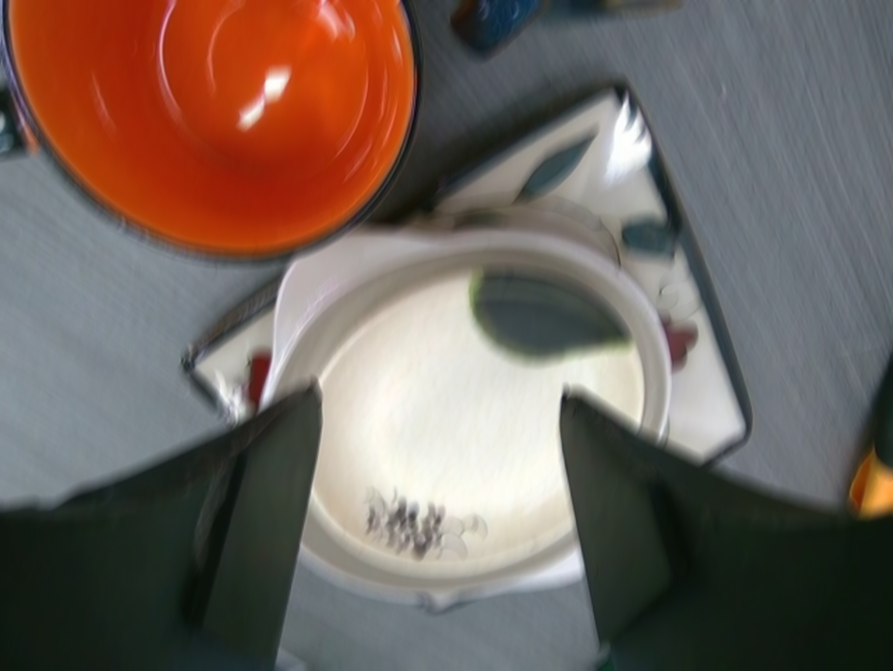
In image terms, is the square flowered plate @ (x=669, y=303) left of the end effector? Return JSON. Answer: {"result": false}
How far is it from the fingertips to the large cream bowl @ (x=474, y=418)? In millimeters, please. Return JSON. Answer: {"result_mm": 98}
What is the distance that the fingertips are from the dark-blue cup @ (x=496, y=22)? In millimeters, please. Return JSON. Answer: {"result_mm": 101}
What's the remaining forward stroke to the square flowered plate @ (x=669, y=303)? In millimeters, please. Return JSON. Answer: {"result_mm": 92}
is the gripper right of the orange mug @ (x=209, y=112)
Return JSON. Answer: {"result": true}
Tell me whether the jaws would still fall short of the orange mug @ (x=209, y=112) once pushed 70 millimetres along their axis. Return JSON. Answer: {"result": true}
